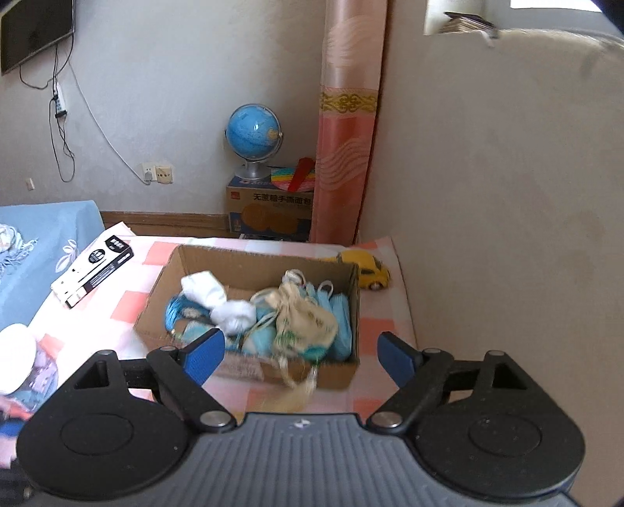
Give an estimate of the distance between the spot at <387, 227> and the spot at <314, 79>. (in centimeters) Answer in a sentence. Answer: Between the spot at <387, 227> and the spot at <314, 79>, the distance is 74.8 centimetres.
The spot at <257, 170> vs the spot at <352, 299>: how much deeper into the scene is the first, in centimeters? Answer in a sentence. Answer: Seen from the camera, the spot at <257, 170> lies further off than the spot at <352, 299> by about 74.5 centimetres.
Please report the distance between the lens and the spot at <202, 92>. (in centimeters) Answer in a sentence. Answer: The spot at <202, 92> lies at roughly 97.2 centimetres from the camera.
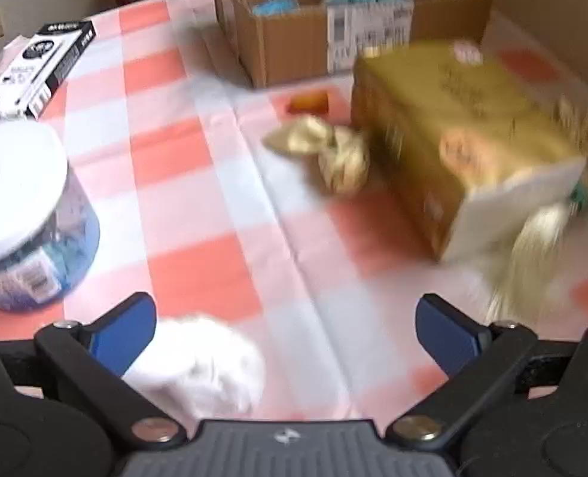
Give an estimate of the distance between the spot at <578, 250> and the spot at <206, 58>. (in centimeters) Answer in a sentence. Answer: Between the spot at <578, 250> and the spot at <206, 58>, the distance is 33.6 centimetres.
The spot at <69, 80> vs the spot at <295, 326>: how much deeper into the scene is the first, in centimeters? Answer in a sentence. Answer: Seen from the camera, the spot at <69, 80> lies further off than the spot at <295, 326> by about 13.7 centimetres.
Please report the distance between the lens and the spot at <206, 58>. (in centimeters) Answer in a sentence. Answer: The spot at <206, 58> lies at roughly 36.9 centimetres from the camera.
